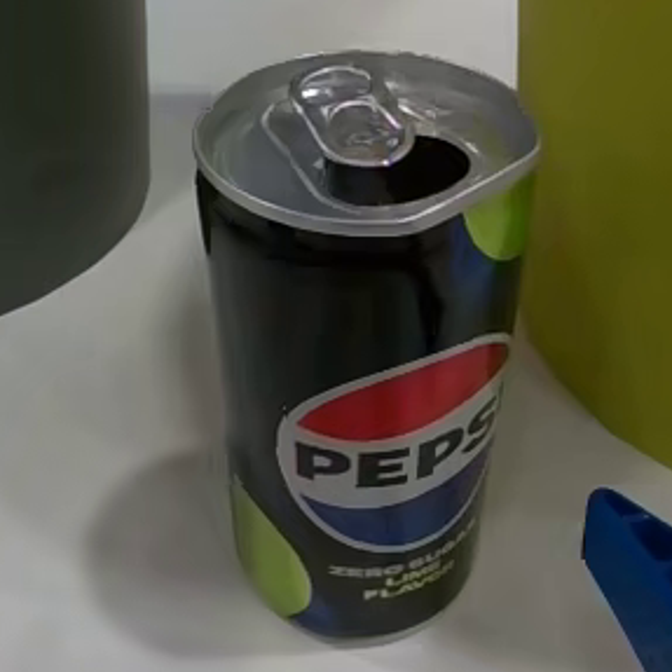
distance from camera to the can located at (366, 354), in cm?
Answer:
13.5 cm
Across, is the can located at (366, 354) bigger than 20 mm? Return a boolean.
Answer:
True
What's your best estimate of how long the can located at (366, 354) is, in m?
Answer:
0.112 m
